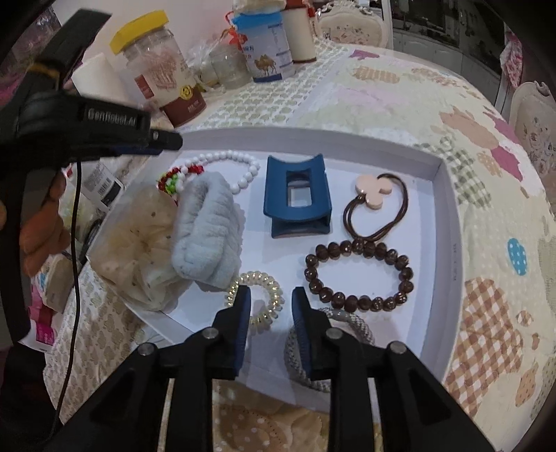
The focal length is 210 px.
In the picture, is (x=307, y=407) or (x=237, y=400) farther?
(x=237, y=400)

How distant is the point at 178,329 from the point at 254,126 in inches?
8.31

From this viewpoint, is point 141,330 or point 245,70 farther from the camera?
point 245,70

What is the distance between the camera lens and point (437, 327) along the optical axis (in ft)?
0.318

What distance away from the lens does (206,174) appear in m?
0.157

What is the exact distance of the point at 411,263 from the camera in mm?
133

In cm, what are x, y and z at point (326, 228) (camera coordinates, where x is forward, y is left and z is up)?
(16.0, -4.5, 0.7)

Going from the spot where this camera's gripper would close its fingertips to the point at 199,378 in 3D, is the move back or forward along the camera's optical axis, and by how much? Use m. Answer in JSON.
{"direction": "back", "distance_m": 0.076}

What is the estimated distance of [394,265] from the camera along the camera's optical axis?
0.441 ft

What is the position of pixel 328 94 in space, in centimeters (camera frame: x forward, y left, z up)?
(28.3, -10.0, 23.6)

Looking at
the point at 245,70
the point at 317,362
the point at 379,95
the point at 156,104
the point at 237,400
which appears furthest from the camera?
the point at 245,70

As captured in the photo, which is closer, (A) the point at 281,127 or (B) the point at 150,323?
(B) the point at 150,323

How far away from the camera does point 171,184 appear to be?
9.16 inches

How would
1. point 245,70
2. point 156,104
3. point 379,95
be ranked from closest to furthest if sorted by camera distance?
point 379,95 → point 156,104 → point 245,70

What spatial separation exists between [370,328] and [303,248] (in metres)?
0.078

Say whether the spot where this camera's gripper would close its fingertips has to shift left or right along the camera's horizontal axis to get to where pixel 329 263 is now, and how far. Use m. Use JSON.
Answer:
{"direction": "right", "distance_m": 0.043}

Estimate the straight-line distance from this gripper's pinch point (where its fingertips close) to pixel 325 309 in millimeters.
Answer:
38

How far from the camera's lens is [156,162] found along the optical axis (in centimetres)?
25.1

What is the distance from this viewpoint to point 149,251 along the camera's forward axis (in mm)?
160

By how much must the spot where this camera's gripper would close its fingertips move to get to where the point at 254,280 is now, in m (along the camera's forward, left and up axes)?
(0.026, 0.011, 0.005)

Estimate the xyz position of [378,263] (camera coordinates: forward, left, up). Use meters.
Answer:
(0.140, -0.080, -0.019)

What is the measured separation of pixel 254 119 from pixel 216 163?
104 mm

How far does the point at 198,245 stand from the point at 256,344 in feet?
0.257

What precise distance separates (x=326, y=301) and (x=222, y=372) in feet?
0.293

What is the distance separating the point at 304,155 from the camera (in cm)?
21.3

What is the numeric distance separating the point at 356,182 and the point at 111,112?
0.195 m

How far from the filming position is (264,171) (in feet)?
0.702
